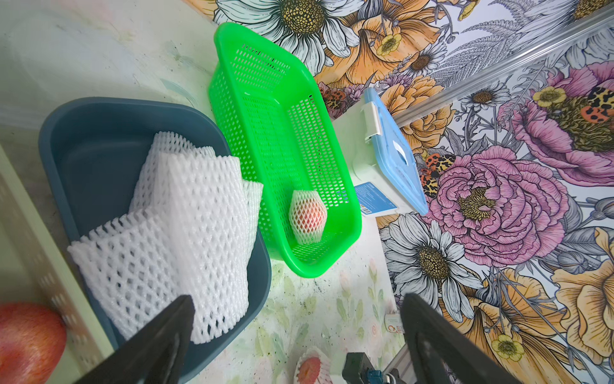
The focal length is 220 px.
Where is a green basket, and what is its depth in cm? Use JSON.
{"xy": [267, 103], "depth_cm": 49.1}
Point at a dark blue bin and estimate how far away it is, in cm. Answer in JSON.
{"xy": [97, 133], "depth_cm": 22.0}
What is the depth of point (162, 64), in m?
0.33
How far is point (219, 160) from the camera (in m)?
0.18
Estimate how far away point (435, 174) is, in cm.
76.9
